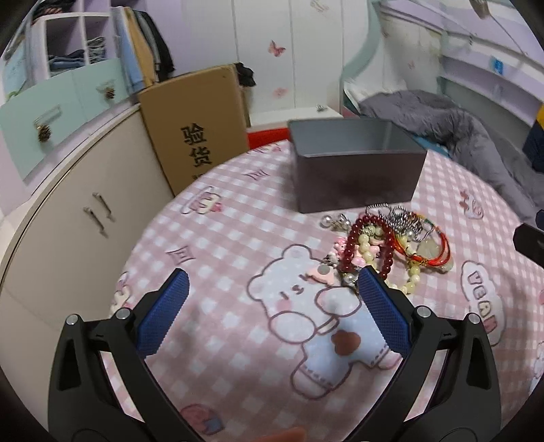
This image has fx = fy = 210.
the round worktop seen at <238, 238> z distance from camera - 201 mm
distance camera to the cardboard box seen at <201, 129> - 842 mm
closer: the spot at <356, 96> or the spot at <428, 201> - the spot at <428, 201>
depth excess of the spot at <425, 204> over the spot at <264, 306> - 58 mm
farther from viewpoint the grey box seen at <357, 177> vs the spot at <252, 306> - the grey box seen at <357, 177>
